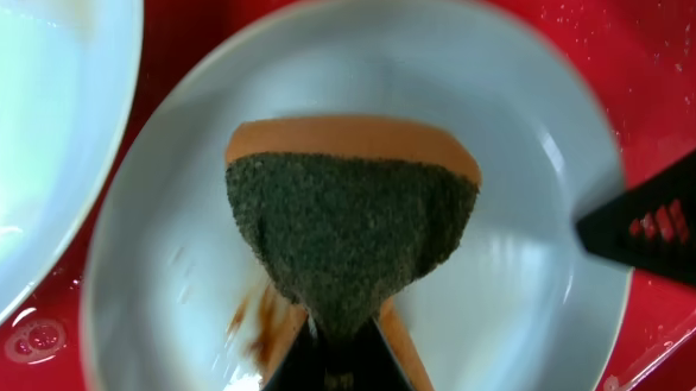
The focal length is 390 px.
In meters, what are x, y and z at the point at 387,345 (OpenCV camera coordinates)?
(0.008, 0.030, 0.076)

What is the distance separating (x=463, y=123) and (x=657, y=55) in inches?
4.88

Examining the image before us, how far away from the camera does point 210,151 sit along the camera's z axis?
0.382 feet

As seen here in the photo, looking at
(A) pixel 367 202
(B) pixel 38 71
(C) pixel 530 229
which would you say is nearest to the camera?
(A) pixel 367 202

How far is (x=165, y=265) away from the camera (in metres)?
0.118

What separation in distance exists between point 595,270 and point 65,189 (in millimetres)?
194

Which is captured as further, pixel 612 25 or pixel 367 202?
pixel 612 25

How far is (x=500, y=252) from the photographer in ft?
0.518

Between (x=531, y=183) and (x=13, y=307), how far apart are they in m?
0.175

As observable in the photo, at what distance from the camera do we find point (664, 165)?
0.648 ft

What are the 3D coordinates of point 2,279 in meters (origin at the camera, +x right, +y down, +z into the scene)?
(-0.092, 0.022, 0.100)

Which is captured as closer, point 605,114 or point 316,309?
point 316,309

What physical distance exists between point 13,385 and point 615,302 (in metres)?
0.215

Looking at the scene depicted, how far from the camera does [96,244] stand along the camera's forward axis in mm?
104

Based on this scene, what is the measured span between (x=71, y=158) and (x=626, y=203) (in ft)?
0.580

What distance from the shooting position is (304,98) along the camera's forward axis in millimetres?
121

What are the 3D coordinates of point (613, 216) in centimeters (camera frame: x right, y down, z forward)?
(9.7, 0.8, 14.1)

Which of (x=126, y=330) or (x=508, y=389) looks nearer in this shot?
(x=126, y=330)

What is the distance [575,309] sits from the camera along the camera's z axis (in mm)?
165

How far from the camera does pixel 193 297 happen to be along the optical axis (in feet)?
0.401

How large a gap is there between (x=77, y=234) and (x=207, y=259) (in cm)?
3.6

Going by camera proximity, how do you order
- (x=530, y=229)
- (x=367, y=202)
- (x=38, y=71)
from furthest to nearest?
(x=530, y=229) → (x=38, y=71) → (x=367, y=202)

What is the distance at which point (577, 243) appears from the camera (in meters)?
0.162
